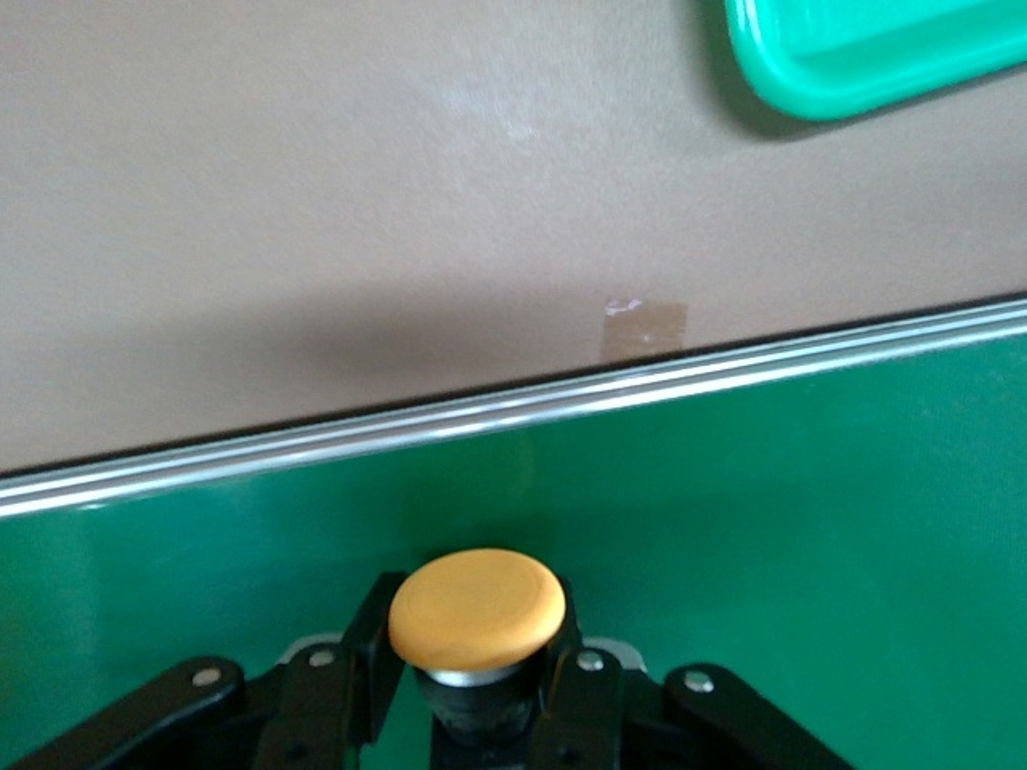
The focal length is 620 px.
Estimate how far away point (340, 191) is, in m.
0.202
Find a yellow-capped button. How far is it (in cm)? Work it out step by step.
Pixel: (475, 610)
Opposite edges: (390, 610), (565, 610)
Span in pixels = 565 - 390 = 175 px
True span ≈ 3.8 cm
Depth = focal length · true span / span in pixels = 620 · 3.8 / 175 = 13.5 cm
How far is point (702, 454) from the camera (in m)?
0.158
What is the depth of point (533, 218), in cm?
20.8
